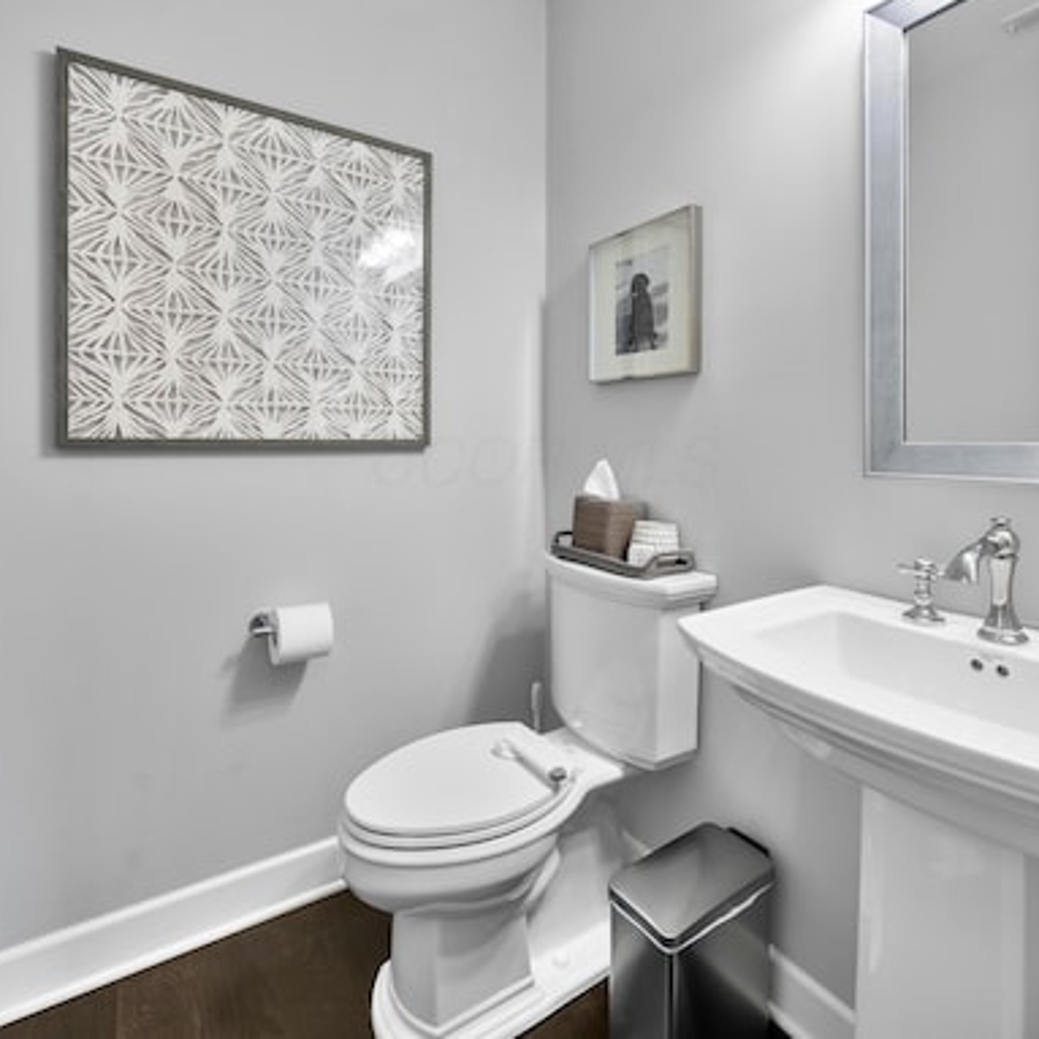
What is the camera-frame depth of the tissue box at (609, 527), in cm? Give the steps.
Edges: (572, 516), (646, 516)
Physical span across the view: about 17.1 cm
Span in the image = 646 - 572 = 74 px
Focal length: about 650 px
Depth = focal length * physical span / span in the image = 650 * 17.1 / 74 = 150.2 cm
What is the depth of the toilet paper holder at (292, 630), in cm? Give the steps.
Edges: (249, 632), (335, 632)
Physical span across the view: about 19.8 cm
Span in the image = 335 - 249 = 86 px
Depth = focal length * physical span / span in the image = 650 * 19.8 / 86 = 149.7 cm
